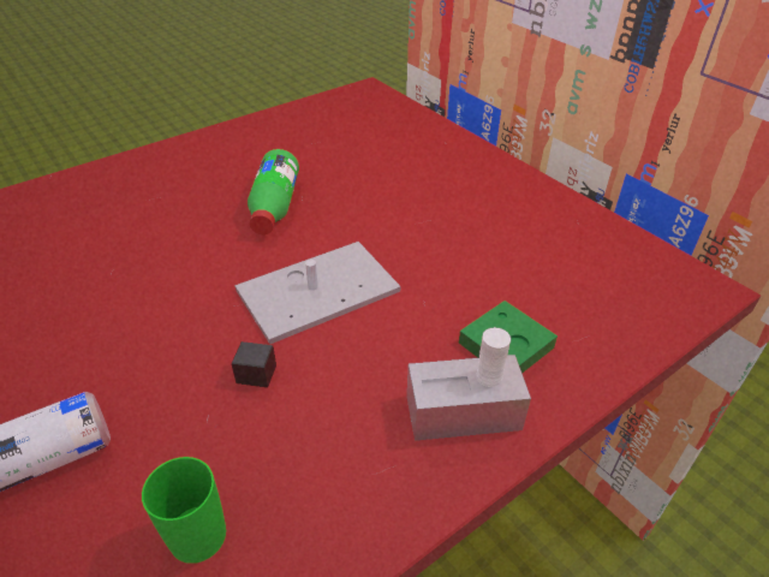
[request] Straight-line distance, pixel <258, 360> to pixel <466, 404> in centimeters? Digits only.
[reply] 20.6
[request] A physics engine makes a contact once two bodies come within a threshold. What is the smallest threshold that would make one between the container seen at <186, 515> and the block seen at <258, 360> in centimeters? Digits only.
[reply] 13.1
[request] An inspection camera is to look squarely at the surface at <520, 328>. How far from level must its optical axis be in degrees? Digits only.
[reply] 89
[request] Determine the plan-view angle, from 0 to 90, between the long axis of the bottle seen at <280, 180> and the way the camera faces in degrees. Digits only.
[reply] 2
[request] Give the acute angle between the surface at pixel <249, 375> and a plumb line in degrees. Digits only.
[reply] 0
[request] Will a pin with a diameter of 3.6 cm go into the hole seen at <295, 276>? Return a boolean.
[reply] False
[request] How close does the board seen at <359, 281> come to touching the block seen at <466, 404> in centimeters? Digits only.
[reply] 13.4
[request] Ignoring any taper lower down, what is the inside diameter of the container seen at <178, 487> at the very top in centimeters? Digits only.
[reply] 4.9
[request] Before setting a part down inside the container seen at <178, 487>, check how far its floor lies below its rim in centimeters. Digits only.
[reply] 6.8
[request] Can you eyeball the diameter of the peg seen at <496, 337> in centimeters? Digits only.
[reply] 2.4
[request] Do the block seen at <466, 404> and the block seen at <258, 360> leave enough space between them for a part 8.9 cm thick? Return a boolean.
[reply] True
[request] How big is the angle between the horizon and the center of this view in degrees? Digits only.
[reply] 42
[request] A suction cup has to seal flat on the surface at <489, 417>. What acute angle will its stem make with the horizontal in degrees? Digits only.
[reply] 0
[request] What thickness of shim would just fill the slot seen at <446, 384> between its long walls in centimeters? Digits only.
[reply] 1.6
